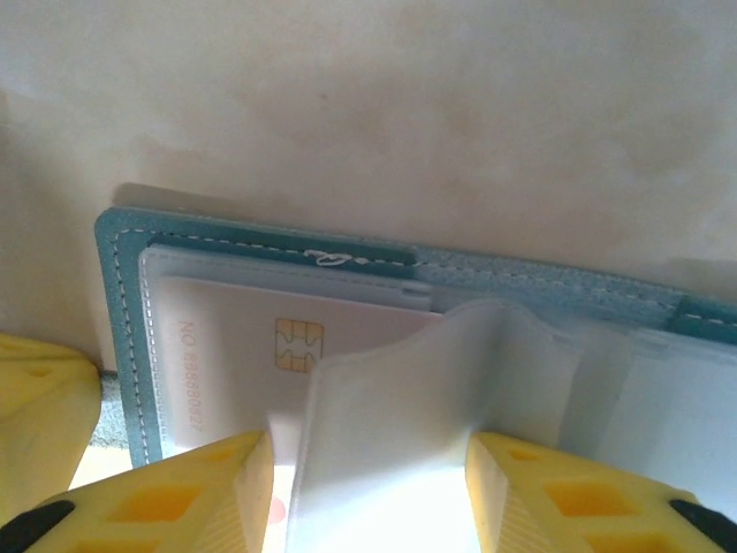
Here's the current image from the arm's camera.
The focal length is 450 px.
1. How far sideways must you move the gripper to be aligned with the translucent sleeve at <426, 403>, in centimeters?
1.0 to the right
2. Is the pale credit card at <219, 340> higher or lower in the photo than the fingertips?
higher
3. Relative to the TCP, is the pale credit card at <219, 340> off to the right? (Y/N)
N
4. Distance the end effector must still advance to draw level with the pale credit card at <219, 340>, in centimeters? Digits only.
0.8
